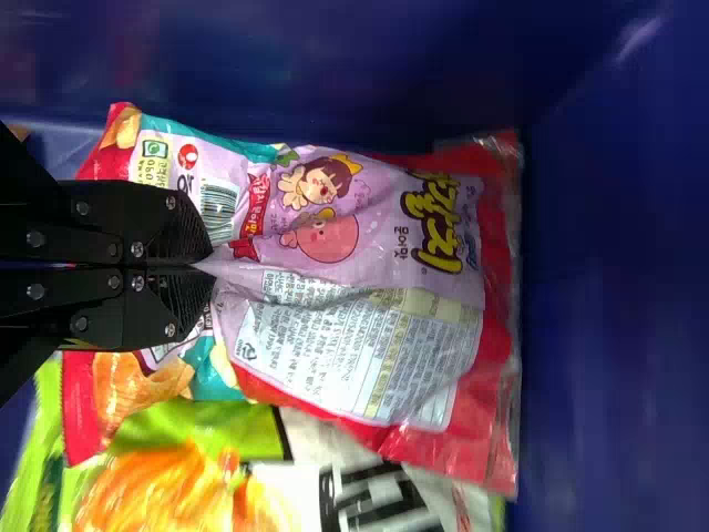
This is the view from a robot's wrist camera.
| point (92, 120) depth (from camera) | 25.4 cm |
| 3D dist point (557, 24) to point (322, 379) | 17.2 cm |
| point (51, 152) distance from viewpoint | 25.1 cm |
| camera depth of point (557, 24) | 17.3 cm |
